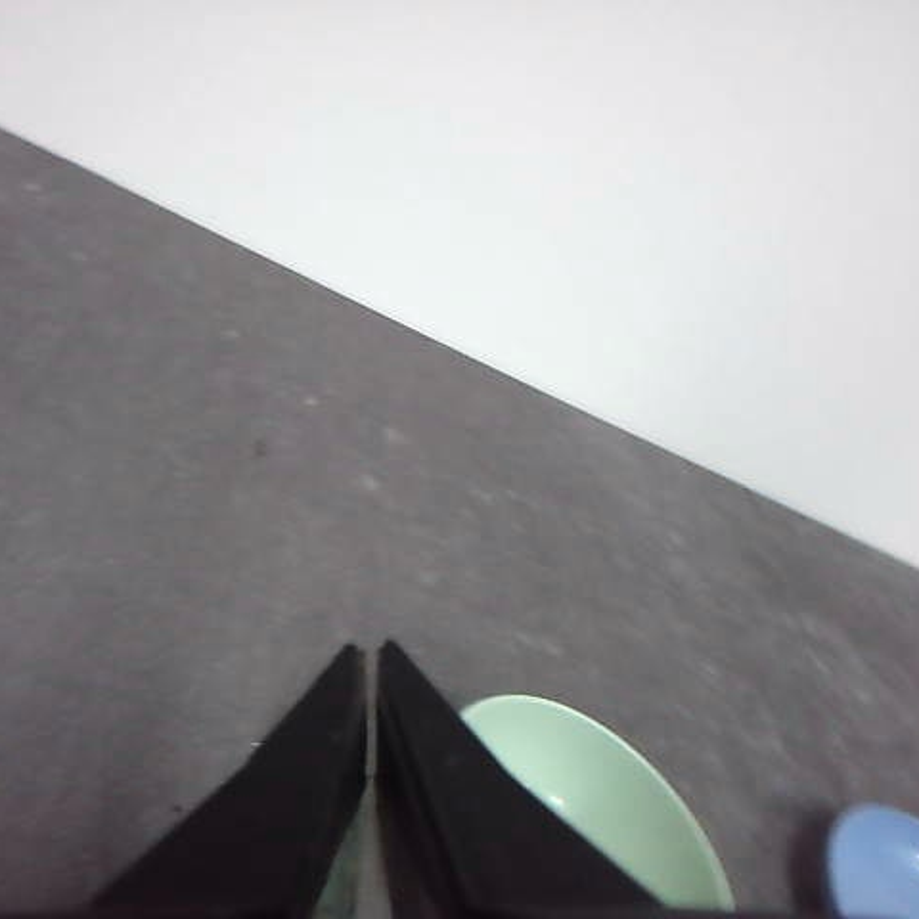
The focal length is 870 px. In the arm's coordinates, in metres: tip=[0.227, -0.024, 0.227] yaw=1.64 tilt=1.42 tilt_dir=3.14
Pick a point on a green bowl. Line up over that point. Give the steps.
Green bowl: pixel (604, 806)
Going straight down, the gripper lands: below the picture
Offset right in the picture ≈ 0.199 m
Offset up in the picture ≈ 0.168 m
Picture right, in the arm's axes = (cos(yaw), sin(yaw)) = (cos(1.64), sin(1.64)) = (-0.069, 0.998)
Picture up, in the arm's axes = (-sin(yaw), cos(yaw)) = (-0.998, -0.069)
Move = offset right × picture right + offset up × picture up = 0.199 × (-0.069, 0.998) + 0.168 × (-0.998, -0.069) = (-0.181, 0.187) m
Target = tip + move = (0.227, -0.024) + (-0.181, 0.187) = (0.046, 0.163) m
Length of the move = √((-0.181)² + 0.187²) = 0.260 m
Already lined up (within 0.02 m)? 0.260 ≥ 0.02, so no
